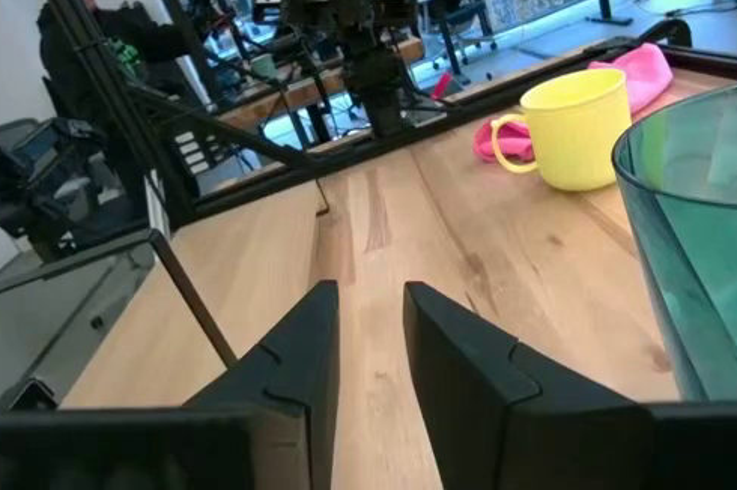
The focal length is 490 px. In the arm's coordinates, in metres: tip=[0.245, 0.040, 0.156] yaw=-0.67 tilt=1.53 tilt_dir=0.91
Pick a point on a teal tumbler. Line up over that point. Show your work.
Teal tumbler: at (718, 158)
Spot straight below the gripper: below the image
Error right in the image: about 0.121 m
Error up in the image: about 0.073 m
Image right, in the arm's axes = (cos(yaw), sin(yaw)) = (cos(-0.67), sin(-0.67)) = (0.784, -0.621)
Image up, in the arm's axes = (-sin(yaw), cos(yaw)) = (0.621, 0.784)
Move = error right * image right + error up * image up = 0.121 * (0.784, -0.621) + 0.073 * (0.621, 0.784) = (0.140, -0.018) m
Target = tip + move = (0.245, 0.040) + (0.140, -0.018) = (0.385, 0.022) m
Length of the move = sqrt(0.140^2 + (-0.018)^2) = 0.141 m
Lined up already (within 0.02 m)? 0.141 >= 0.02, so no
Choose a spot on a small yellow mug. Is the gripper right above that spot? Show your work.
Small yellow mug: at (576, 119)
Spot straight below the gripper: below the image
Error right in the image: about 0.174 m
Error up in the image: about 0.328 m
Image right, in the arm's axes = (cos(yaw), sin(yaw)) = (cos(-0.67), sin(-0.67)) = (0.784, -0.621)
Image up, in the arm's axes = (-sin(yaw), cos(yaw)) = (0.621, 0.784)
Move = error right * image right + error up * image up = 0.174 * (0.784, -0.621) + 0.328 * (0.621, 0.784) = (0.340, 0.149) m
Target = tip + move = (0.245, 0.040) + (0.340, 0.149) = (0.585, 0.189) m
Length of the move = sqrt(0.340^2 + 0.149^2) = 0.371 m
Lined up (within 0.02 m)? 0.371 >= 0.02, so no
